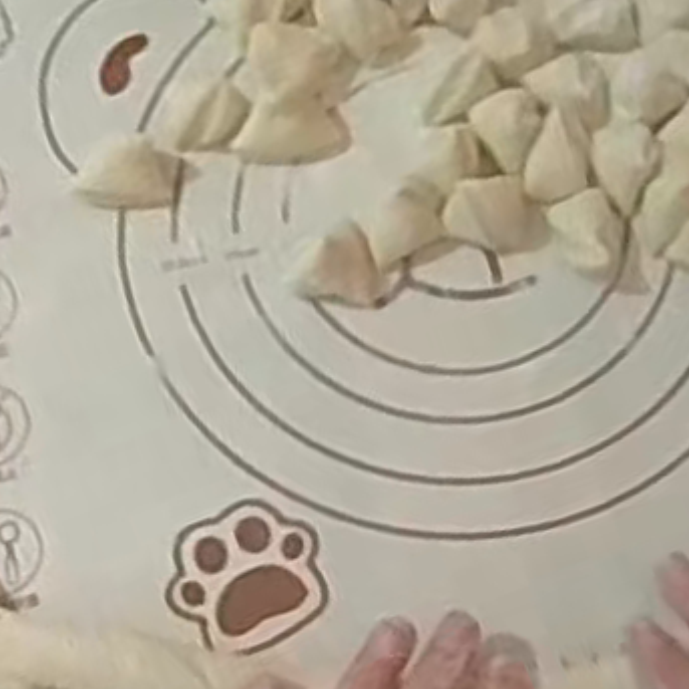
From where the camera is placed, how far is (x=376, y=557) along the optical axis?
1.412 ft

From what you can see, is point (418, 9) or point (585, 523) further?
point (418, 9)

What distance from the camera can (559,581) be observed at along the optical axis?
0.425m

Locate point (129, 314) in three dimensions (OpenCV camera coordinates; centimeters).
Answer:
(-7.4, -1.0, 46.6)

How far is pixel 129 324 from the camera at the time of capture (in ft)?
1.524

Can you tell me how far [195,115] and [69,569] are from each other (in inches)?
6.47

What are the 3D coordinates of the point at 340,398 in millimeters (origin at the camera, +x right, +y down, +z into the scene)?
(-1, 19, 452)

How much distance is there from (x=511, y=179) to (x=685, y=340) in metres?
0.082

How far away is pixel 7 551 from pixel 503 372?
0.576 feet

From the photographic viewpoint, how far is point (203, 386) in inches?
17.91

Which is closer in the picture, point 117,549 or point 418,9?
point 117,549

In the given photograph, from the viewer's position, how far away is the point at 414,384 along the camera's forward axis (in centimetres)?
45.3

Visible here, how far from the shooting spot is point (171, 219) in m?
0.476

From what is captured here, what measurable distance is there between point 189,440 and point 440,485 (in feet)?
0.282

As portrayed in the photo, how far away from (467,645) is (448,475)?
65 millimetres

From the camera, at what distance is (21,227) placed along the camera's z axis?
1.574 feet

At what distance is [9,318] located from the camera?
18.44 inches

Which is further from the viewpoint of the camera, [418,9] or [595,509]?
[418,9]

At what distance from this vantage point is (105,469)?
44.8 centimetres

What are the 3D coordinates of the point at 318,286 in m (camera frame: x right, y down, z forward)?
(-0.009, -0.019, 0.449)

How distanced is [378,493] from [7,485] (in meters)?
0.124
